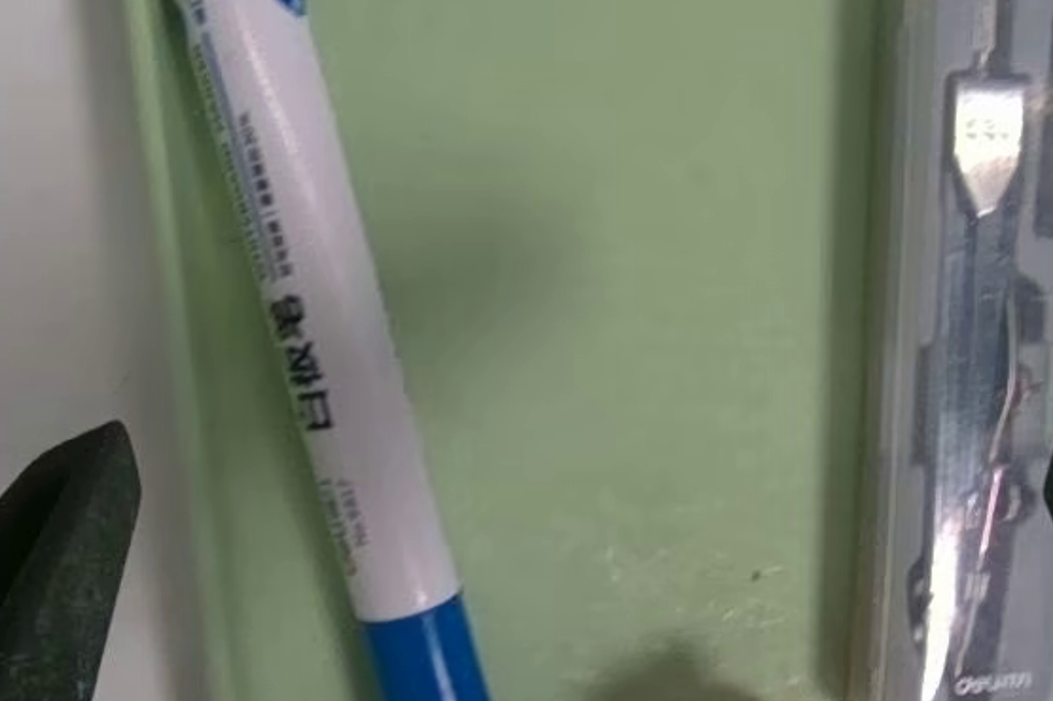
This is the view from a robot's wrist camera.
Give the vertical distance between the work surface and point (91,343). 0.0 cm
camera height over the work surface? 18.4 cm
